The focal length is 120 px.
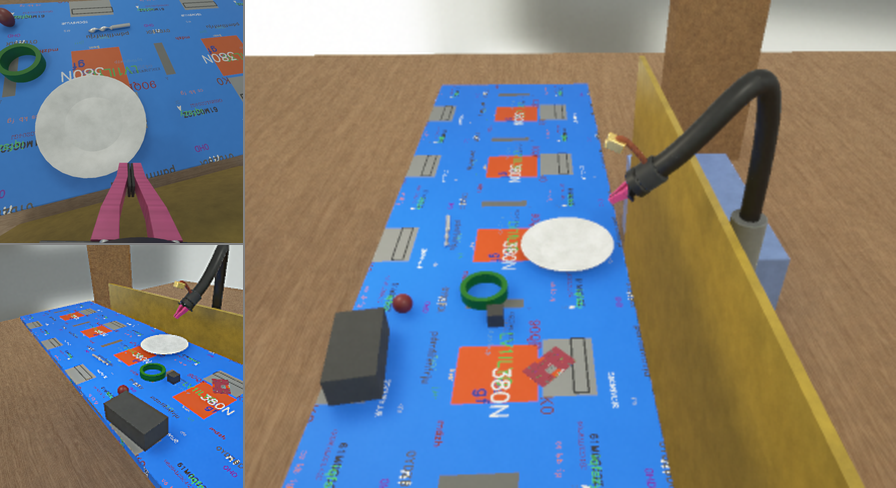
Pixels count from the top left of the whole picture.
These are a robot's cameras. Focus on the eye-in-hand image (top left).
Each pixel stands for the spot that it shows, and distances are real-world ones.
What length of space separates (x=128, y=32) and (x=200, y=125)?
33.4 cm

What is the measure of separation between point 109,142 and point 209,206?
55.5 cm

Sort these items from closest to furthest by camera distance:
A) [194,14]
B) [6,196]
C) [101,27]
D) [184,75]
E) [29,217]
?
[6,196] < [184,75] < [101,27] < [194,14] < [29,217]

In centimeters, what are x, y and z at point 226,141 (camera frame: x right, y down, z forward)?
(23.1, 4.3, 26.5)

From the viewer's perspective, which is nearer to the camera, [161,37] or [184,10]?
[161,37]

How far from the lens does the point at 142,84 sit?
0.304 m

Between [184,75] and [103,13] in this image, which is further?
[103,13]

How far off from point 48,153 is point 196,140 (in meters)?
0.295

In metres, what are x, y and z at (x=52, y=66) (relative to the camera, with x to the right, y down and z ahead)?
(-0.174, -0.139, 0.306)

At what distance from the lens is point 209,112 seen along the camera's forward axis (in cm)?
28.8

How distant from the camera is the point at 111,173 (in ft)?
0.747

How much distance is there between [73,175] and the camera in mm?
201

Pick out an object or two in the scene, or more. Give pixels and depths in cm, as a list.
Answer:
- plate (90,126): 25.3 cm
- ball (6,18): 31.8 cm

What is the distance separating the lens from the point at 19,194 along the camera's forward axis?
0.681 ft

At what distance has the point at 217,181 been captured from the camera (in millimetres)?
793

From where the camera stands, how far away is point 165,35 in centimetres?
37.4

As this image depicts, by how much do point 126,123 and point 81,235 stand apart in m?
0.551

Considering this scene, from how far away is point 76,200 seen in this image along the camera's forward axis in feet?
3.028
